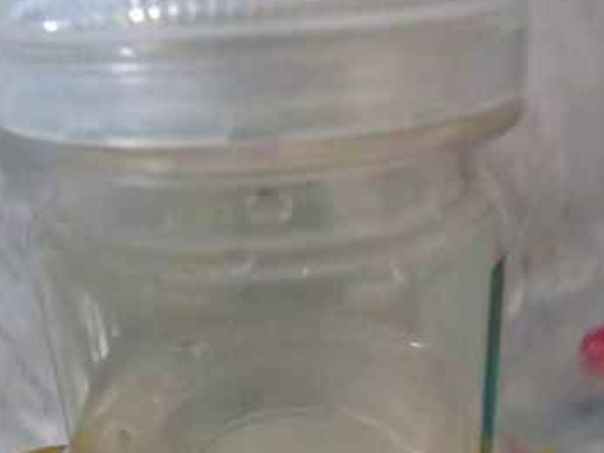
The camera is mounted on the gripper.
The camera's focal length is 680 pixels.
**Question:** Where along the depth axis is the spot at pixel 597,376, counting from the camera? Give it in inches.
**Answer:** 6.4

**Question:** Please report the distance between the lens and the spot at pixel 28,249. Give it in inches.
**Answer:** 5.2

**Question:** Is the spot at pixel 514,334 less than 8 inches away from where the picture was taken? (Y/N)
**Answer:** Y

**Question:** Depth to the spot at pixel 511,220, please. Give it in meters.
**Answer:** 0.153

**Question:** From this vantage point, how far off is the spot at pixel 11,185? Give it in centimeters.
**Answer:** 13.0

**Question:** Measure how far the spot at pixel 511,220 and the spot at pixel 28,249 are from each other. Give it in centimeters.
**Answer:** 10.3

